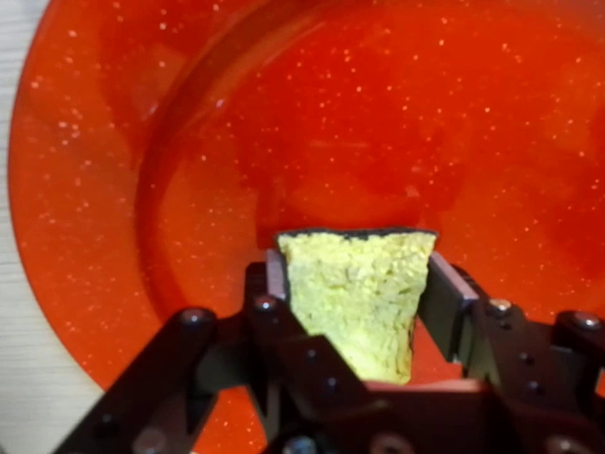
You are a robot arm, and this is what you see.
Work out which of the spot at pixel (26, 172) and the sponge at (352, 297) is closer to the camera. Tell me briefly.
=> The spot at pixel (26, 172).
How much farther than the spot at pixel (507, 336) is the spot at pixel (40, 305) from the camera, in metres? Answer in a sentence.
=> I'd say 0.04 m.
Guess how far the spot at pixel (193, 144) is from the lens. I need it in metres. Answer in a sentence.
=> It's roughly 0.14 m from the lens.
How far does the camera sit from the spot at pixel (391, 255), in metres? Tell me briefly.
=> Looks like 0.15 m.
